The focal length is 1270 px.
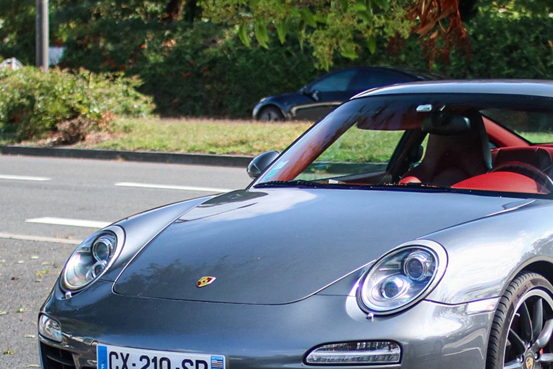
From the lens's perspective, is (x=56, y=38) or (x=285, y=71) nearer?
(x=285, y=71)

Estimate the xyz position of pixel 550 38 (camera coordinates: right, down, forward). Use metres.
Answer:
(5.47, -2.91, 25.36)

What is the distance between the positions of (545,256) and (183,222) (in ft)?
5.02

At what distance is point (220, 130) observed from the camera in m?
23.0

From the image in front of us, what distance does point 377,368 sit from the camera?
439cm

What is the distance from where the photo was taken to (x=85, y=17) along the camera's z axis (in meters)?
36.3

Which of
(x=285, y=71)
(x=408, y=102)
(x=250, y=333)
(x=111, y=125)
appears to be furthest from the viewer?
(x=285, y=71)

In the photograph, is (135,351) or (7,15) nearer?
(135,351)

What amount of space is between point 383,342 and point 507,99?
1.78 metres

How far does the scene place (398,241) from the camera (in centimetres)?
474

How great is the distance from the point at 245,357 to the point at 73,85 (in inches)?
784

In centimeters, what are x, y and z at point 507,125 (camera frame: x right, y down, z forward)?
(108, -28, 593)

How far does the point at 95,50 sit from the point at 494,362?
3144cm

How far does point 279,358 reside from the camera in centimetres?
438

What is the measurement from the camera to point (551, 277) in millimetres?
4981

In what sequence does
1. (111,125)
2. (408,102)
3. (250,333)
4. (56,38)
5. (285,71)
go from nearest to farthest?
(250,333), (408,102), (111,125), (285,71), (56,38)

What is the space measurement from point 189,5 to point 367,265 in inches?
1327

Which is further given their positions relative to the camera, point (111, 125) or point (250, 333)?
point (111, 125)

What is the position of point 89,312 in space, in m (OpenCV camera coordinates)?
(-0.71, 0.49, 4.85)

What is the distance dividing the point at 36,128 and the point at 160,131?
2.37m

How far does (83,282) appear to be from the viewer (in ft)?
16.8

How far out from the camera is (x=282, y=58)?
29612 millimetres

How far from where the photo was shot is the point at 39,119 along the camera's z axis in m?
23.6
